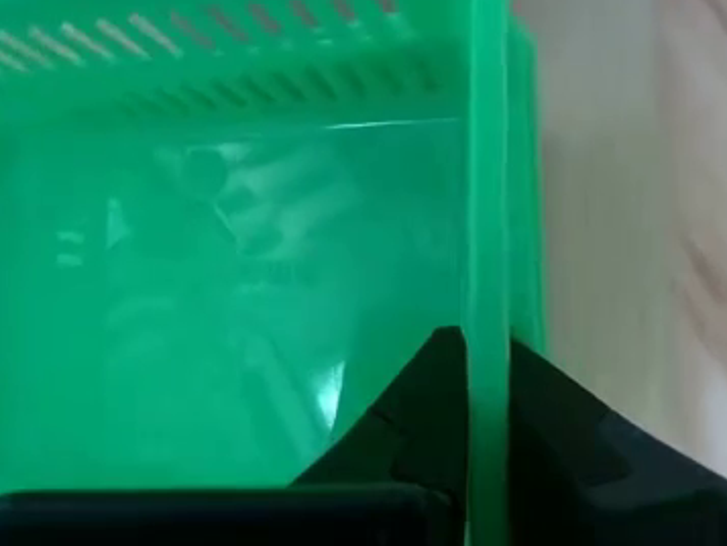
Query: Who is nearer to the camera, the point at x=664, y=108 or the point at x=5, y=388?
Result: the point at x=664, y=108
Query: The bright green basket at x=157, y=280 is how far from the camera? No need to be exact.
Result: 195 mm
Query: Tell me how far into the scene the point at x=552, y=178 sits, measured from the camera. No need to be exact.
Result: 171 mm
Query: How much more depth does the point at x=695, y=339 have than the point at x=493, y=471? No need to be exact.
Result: 102 mm
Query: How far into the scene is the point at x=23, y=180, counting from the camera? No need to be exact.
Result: 208 mm
